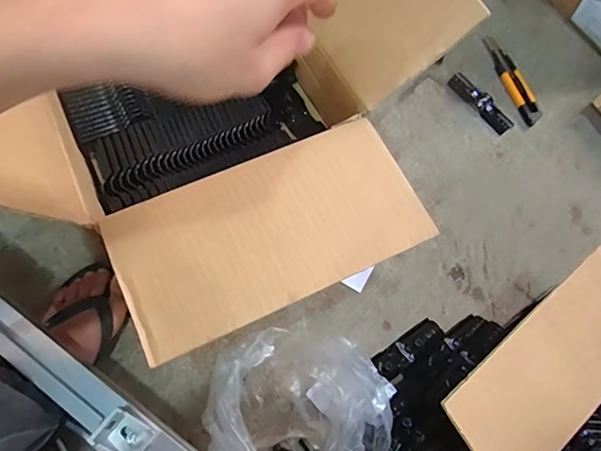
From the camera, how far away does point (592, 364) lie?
18.73 inches

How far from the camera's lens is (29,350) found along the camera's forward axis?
47.1 cm

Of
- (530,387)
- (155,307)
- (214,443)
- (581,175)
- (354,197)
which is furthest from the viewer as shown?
(581,175)

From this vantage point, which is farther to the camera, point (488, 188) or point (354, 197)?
point (488, 188)

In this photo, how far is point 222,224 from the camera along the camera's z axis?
387mm

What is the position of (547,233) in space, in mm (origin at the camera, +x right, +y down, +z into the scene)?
(383, 13, 713)

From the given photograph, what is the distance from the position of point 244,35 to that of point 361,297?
19.77 inches

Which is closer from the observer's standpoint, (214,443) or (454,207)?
(214,443)

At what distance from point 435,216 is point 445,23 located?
0.337m

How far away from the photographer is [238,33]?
7.88 inches

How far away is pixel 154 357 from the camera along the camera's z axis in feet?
1.146

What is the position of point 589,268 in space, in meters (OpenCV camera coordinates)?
(0.302, 0.045, 0.480)

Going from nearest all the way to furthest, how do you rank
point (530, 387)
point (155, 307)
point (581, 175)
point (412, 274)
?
point (155, 307), point (530, 387), point (412, 274), point (581, 175)

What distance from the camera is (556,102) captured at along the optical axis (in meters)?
0.797

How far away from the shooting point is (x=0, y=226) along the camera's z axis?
67.9cm

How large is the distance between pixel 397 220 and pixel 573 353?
0.807 feet

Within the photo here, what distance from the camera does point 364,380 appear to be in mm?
445

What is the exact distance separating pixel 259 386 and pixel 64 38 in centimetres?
51.7

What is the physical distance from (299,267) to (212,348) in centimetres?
28.9

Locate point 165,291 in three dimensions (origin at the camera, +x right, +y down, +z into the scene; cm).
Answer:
(-10.7, 5.2, 36.6)

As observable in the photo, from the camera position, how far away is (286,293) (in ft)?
1.220

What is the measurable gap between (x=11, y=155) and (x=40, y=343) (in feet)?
0.703

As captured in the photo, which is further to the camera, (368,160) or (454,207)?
(454,207)
